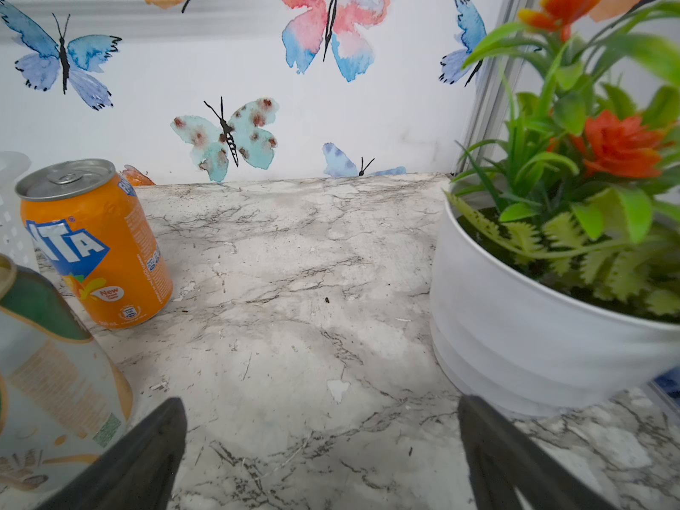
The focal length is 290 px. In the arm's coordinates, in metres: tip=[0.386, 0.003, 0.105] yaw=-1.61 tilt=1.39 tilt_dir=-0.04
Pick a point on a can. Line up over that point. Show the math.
Can: pixel (20, 395)
Going straight down, the gripper lands at: (315, 508)
Error right in the picture ≈ -0.124 m
Error up in the picture ≈ 0.014 m
Picture right, in the arm's axes = (cos(yaw), sin(yaw)) = (cos(-1.61), sin(-1.61)) = (-0.039, -0.999)
Picture up, in the arm's axes = (-sin(yaw), cos(yaw)) = (0.999, -0.039)
Move = error right × picture right + error up × picture up = -0.124 × (-0.039, -0.999) + 0.014 × (0.999, -0.039) = (0.019, 0.123) m
Goal = tip + move = (0.386, 0.003) + (0.019, 0.123) = (0.405, 0.126) m
Distance to move = √(0.019² + 0.123²) = 0.124 m
Lined up to begin with (within 0.02 m)? 0.124 ≥ 0.02, so no
